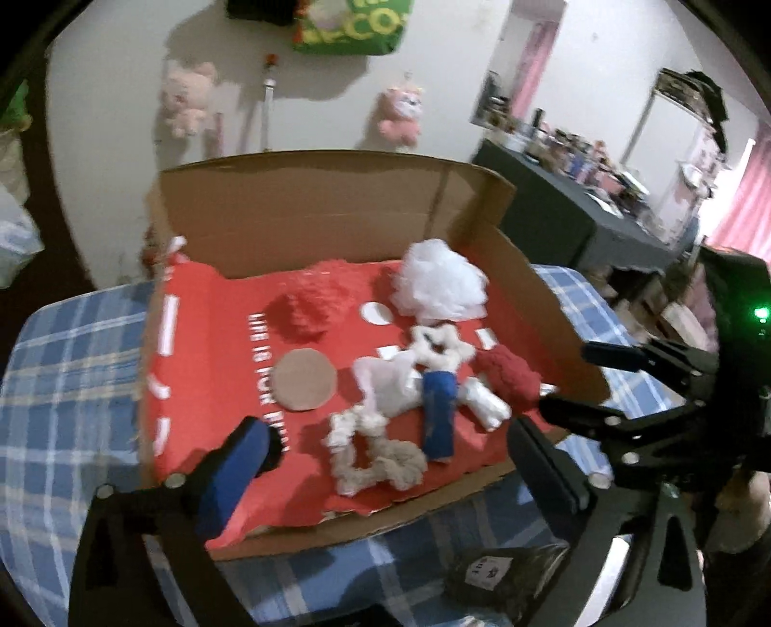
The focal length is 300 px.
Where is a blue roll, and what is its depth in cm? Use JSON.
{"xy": [440, 386], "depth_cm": 23.7}
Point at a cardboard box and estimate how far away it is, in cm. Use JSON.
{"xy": [250, 214], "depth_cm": 24.1}
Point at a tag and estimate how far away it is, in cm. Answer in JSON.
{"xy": [488, 569], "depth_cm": 12.6}
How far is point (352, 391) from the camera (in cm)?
24.0
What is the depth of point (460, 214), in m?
0.332
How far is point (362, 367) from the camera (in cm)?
22.6
